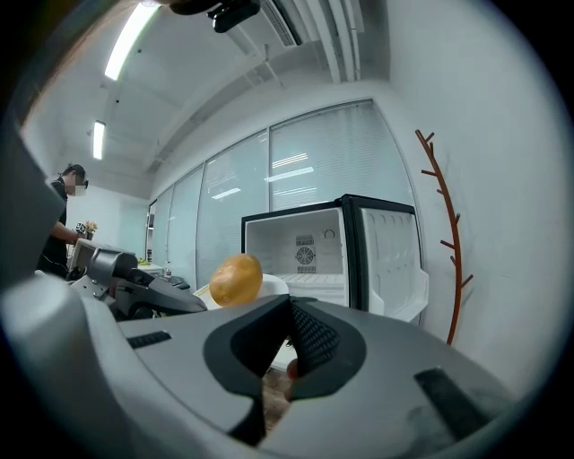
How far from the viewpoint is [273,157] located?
3.913 feet

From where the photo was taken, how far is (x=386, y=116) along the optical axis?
0.77 metres

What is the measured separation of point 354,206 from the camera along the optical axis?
13.39 inches

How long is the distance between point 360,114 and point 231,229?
5.278ft

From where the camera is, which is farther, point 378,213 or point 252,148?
point 252,148

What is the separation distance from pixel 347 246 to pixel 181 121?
358.1 centimetres

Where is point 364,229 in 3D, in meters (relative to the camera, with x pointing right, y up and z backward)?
(0.207, -0.002, -0.336)

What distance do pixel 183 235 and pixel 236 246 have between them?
1.18 m

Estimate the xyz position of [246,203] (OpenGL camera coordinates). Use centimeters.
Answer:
(-39.3, 23.2, -124.1)

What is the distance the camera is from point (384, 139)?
79.0 centimetres

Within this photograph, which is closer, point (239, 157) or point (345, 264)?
point (345, 264)

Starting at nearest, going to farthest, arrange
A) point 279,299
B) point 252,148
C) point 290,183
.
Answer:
1. point 279,299
2. point 290,183
3. point 252,148

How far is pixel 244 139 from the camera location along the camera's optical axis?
141.6cm

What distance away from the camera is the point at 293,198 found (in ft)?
3.42

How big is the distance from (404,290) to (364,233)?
303 millimetres

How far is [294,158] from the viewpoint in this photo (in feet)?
3.59

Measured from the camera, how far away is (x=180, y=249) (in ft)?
5.65

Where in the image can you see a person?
[57,240]
